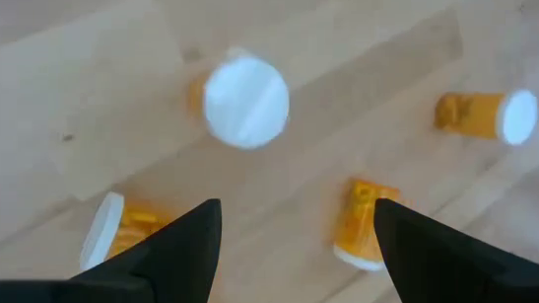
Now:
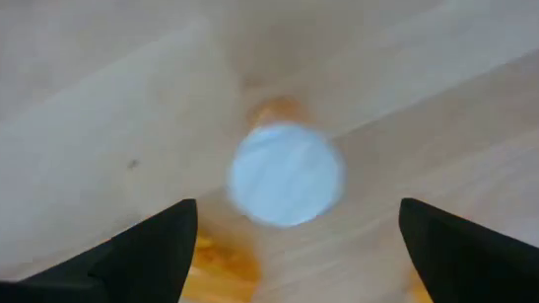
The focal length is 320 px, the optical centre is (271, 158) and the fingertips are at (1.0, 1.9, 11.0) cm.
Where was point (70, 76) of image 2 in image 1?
out of view
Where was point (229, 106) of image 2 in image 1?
[170, 77]
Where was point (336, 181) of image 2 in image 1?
[286, 106]
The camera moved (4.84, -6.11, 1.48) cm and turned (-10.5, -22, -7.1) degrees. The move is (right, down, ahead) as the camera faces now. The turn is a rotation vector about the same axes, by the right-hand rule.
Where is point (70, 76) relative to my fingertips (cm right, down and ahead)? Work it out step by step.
Match in image 1: out of view, so can't triangulate
Depth ≈ 17.6 cm
Right of the camera ≈ -11.2 cm
Down from the camera ≈ -4.6 cm
From the fingertips = (right, down, depth) − fingertips = (-11.2, -4.6, 17.6) − (1.0, 1.9, 11.0) = (-12.2, -6.5, 6.6) cm
Between the fingers? no
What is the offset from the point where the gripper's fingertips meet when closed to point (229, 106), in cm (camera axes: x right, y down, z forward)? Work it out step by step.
Match in image 1: (170, 77)
Lens distortion: small
Corrected for the turn = (170, 77) rotated by (10.5, 22, 7.1) degrees = (308, 10)
Parallax in y = 10 − 106 = -96 px
Pixels from centre = 10 − 158 = -148 px
Depth = (focal length × move down − pixels from centre × move ahead) ÷ parallax = (320 × (-6.11) − (-148) × 1.48) ÷ (-96) = (-1955.2 − (-219.04)) ÷ (-96) = -1736.16 ÷ (-96) = 18.1 cm
Right of the camera = (x − centre x) × depth ÷ focal length = (229 − 271) × 18.1 ÷ 320 = -2.4 cm
Down from the camera = (y − centre y) × depth ÷ focal length = (106 − 158) × 18.1 ÷ 320 = -2.9 cm
From the fingertips = (right, down, depth) − fingertips = (-2.4, -2.9, 18.1) − (1.0, 1.9, 11.0) = (-3.4, -4.8, 7.1) cm
Between the fingers? no
